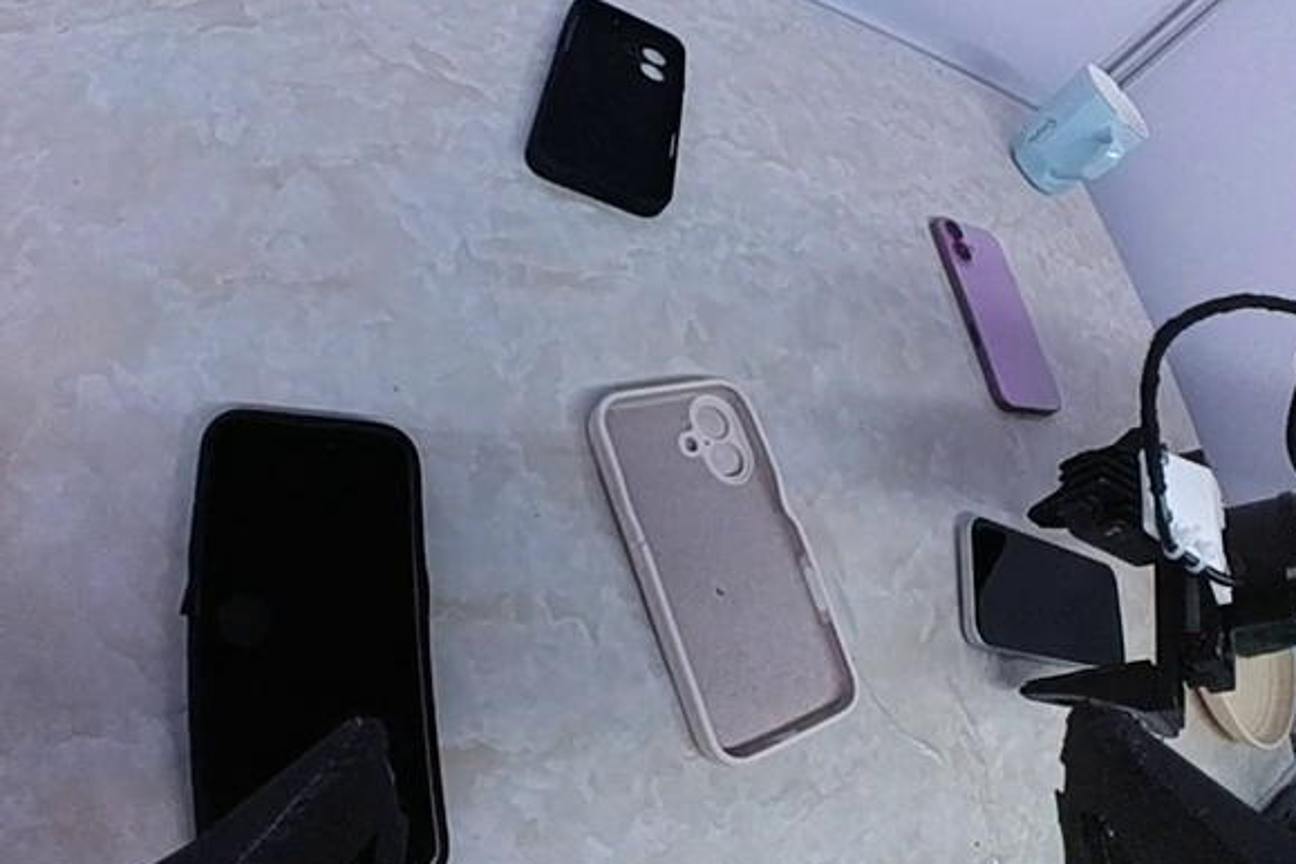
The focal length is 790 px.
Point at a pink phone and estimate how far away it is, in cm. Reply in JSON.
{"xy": [977, 267], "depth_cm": 52.3}
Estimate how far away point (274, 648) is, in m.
0.199
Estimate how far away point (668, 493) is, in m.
0.312
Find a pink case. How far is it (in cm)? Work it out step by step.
Pixel: (719, 551)
Opposite edges: (660, 385), (786, 742)
Size in pixels = sqrt((786 - 660)^2 + (742 - 385)^2) = 379 px
Real size: about 15.5 cm
Distance = focal length * real size / size in pixels = 790 * 15.5 / 379 = 32.3 cm
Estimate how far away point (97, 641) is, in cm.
17.6
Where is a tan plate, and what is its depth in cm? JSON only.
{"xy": [1256, 715], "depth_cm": 47.9}
